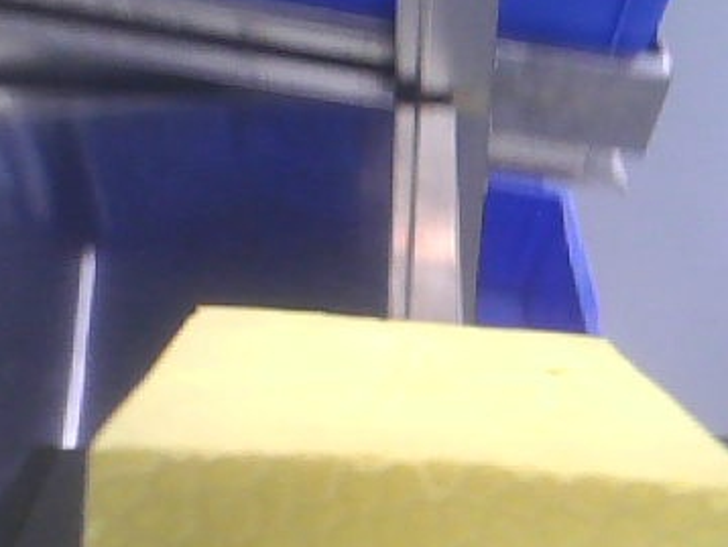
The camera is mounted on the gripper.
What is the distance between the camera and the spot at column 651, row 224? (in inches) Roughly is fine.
65 in
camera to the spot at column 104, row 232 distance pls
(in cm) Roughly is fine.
52 cm
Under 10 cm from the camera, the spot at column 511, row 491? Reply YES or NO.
YES
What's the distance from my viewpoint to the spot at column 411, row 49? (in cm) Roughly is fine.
62 cm
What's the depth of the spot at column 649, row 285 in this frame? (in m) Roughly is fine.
1.55 m
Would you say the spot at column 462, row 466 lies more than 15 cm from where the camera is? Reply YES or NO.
NO
